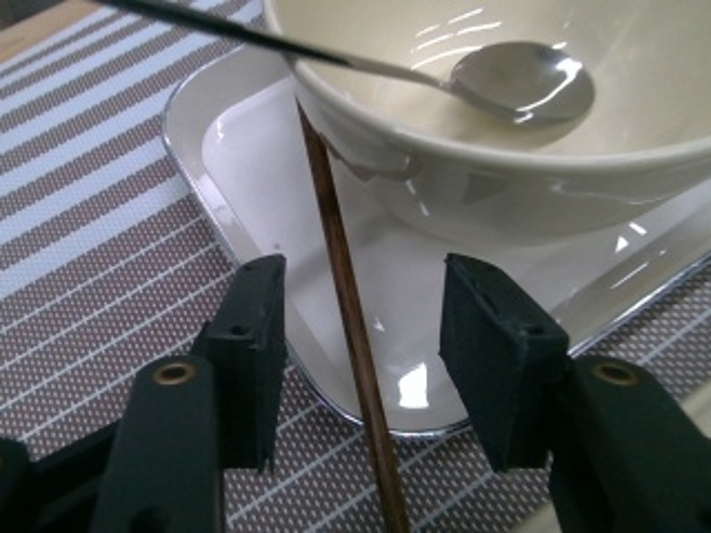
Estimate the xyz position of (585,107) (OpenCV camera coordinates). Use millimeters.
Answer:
(71, -50, 156)

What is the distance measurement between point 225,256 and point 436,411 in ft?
0.265

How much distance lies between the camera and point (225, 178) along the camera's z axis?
0.556 feet

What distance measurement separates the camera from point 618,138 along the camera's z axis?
0.153m

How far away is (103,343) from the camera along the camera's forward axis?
0.474 feet

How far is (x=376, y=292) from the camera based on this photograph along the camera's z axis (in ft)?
0.479

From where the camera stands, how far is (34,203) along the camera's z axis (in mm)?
172

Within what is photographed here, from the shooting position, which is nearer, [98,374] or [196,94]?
[98,374]

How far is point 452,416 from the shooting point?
0.420 ft

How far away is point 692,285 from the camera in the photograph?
0.140 m

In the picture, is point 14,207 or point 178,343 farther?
point 14,207

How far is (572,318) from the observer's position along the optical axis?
136mm

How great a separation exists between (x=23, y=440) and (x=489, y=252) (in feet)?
0.487

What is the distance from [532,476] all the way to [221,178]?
5.21 inches

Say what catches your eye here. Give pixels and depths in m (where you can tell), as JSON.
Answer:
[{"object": "thin brown chopstick", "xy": [345, 289]}, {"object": "metal spoon", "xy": [512, 83], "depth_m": 0.156}, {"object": "small white plate", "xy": [289, 187], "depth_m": 0.166}, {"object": "striped mat", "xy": [12, 223], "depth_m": 0.169}, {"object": "cream bowl", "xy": [532, 167], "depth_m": 0.084}]

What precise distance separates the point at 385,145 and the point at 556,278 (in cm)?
7.6

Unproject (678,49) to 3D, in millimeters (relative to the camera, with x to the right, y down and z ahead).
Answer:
(88, -59, 138)
